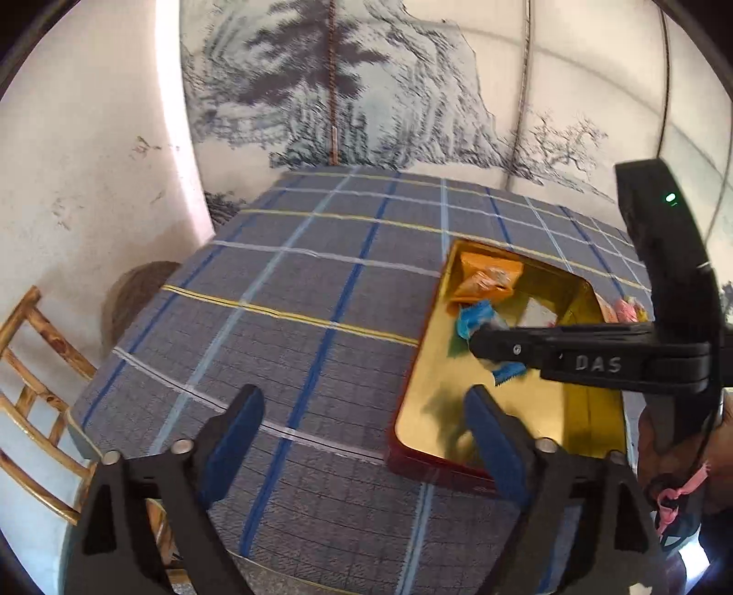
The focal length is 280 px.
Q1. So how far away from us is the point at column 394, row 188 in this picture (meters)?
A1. 0.524 meters

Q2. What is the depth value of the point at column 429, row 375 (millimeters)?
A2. 225 millimeters

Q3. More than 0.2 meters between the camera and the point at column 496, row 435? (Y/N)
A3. N

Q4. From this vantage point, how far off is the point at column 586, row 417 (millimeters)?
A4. 184 millimeters

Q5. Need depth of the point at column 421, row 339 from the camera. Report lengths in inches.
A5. 7.4 inches

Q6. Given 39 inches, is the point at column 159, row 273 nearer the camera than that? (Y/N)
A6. Y

